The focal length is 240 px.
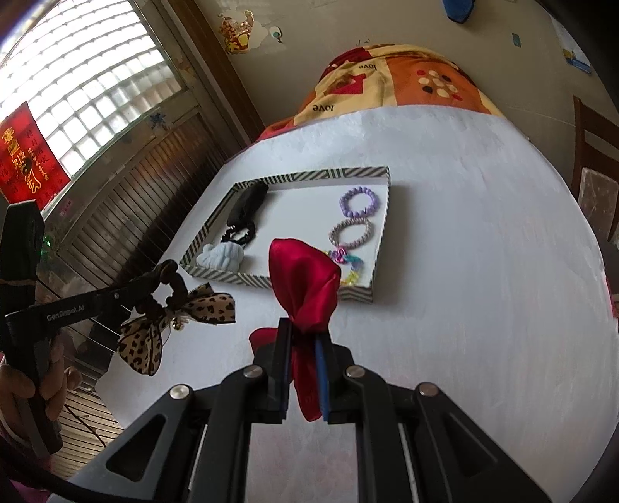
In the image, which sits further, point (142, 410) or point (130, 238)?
point (130, 238)

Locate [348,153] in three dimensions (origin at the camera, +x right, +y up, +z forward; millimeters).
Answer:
(99, 222, 430)

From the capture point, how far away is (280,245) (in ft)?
0.427

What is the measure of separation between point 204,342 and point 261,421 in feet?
0.916

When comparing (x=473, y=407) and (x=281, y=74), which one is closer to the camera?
(x=473, y=407)

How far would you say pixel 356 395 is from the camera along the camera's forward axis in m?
0.071

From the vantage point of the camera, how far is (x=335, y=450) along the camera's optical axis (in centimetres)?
17.8

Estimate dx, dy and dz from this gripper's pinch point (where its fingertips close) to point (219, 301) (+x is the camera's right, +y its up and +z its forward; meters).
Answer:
(-0.084, -0.001, 0.106)

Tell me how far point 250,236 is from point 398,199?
0.829ft

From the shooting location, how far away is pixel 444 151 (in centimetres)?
34.7

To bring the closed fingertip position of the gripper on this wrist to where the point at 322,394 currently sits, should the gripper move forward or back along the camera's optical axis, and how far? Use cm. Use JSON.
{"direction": "back", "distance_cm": 5.5}

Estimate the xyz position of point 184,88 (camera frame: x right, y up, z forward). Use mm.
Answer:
(-377, 583, 555)

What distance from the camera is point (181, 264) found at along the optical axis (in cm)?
38.0

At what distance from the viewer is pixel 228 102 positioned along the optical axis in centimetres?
70.4

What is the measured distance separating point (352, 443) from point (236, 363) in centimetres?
16.9

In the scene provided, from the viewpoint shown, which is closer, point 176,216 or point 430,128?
point 430,128

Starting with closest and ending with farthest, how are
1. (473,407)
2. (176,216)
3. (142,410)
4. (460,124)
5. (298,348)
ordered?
(298,348), (473,407), (142,410), (460,124), (176,216)

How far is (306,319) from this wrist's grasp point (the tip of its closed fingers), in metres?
0.022

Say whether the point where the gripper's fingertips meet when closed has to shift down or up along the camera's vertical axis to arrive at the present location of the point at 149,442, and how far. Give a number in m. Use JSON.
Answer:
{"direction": "down", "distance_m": 0.018}

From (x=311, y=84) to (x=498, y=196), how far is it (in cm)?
70.9

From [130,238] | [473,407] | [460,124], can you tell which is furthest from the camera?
[130,238]

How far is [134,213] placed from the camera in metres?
0.512

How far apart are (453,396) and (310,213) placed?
33.5 centimetres

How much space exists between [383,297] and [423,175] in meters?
0.242

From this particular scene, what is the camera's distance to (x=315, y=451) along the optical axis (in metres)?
0.183

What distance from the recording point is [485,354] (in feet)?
0.571

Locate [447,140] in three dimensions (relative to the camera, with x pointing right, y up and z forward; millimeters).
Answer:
(286, 240, 347)
